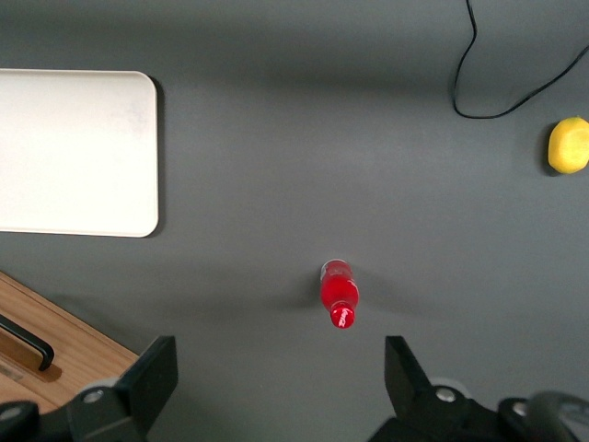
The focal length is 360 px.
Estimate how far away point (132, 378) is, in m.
0.109
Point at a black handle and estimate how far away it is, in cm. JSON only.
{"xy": [46, 349], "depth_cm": 49.2}
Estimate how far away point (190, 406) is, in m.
0.639
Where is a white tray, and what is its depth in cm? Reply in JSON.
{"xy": [75, 152], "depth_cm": 59.0}
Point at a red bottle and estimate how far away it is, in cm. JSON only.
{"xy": [340, 295], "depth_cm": 44.4}
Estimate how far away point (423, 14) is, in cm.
53.5
